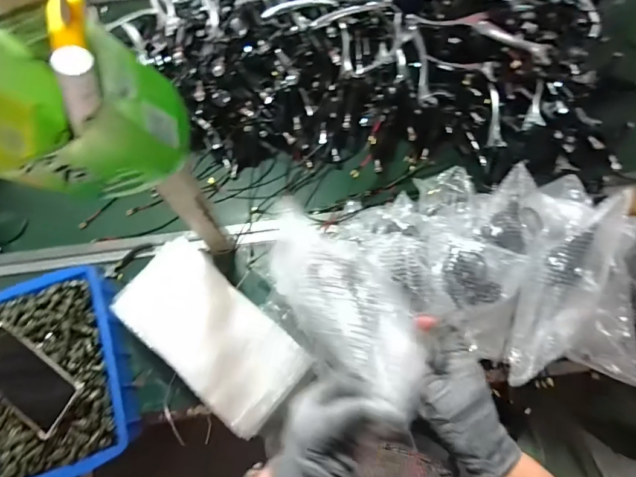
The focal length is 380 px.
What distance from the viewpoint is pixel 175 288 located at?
60.2 cm

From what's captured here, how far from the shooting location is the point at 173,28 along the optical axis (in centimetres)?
73.1

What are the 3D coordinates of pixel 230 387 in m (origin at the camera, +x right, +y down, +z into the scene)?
(-0.133, 0.225, 0.567)

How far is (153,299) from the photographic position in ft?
1.95

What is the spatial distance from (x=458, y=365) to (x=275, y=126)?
563mm

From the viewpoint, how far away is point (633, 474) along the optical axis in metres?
0.87

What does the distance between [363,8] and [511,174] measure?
1.306 feet

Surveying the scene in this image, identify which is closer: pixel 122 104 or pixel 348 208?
pixel 122 104

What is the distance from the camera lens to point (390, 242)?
1.706 ft

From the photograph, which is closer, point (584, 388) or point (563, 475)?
point (563, 475)

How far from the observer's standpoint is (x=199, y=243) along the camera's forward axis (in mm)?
695

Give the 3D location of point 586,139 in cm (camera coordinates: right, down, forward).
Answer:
(49.9, -18.6, 75.0)

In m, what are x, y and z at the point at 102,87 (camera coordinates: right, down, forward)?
(-0.113, -0.079, 0.193)

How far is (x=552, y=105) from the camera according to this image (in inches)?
29.96

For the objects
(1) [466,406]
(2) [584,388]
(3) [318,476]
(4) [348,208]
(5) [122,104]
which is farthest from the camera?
(2) [584,388]

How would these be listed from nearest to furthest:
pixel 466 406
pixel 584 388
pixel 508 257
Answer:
pixel 466 406
pixel 508 257
pixel 584 388

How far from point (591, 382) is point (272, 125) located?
94.6 centimetres

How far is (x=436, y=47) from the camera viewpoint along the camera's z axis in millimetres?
730

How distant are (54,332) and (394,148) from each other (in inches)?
26.51

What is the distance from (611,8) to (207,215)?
1.02 m

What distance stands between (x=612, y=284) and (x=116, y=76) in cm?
66.8

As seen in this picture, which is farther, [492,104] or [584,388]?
[584,388]

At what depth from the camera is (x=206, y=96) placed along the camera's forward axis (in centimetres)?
69.0
